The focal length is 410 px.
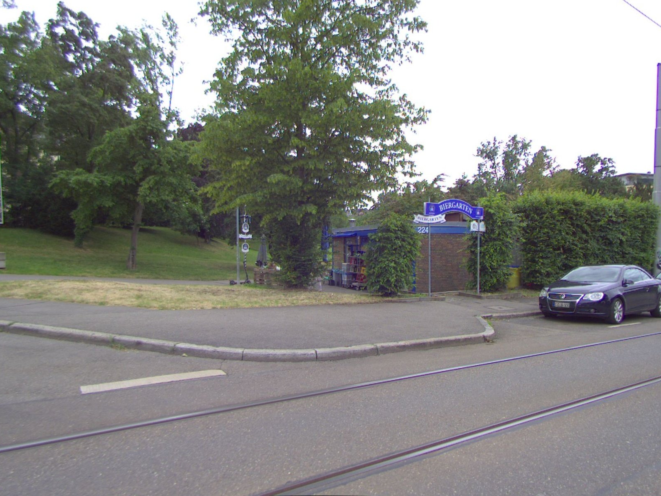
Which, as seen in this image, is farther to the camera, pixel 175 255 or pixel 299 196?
pixel 175 255

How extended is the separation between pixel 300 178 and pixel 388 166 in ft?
9.20

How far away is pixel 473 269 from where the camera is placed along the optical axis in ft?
44.6

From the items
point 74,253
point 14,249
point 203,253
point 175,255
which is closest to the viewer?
point 14,249

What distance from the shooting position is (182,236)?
42.6m

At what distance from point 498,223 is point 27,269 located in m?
18.9

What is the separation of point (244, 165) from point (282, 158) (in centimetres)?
307

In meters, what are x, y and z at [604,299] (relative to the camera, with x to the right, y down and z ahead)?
(6.58, 1.20, 9.89)

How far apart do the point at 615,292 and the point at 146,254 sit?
1044 inches

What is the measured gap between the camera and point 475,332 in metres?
7.32

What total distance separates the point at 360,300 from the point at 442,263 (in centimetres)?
705

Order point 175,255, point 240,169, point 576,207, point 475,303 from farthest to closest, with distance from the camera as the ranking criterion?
point 175,255 → point 576,207 → point 240,169 → point 475,303

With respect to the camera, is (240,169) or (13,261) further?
(13,261)

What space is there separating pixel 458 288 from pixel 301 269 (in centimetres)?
745

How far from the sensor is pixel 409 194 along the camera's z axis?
1134 inches

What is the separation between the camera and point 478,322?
848 cm

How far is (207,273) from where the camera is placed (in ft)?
78.1

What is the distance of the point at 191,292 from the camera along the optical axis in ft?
36.5

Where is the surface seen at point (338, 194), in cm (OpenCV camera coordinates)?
(20, -144, 1138)

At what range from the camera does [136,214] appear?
21496 mm

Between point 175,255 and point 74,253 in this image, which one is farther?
point 175,255

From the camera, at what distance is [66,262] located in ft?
66.7

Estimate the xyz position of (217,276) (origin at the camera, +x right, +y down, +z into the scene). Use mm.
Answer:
(-6543, 1566, 23445)
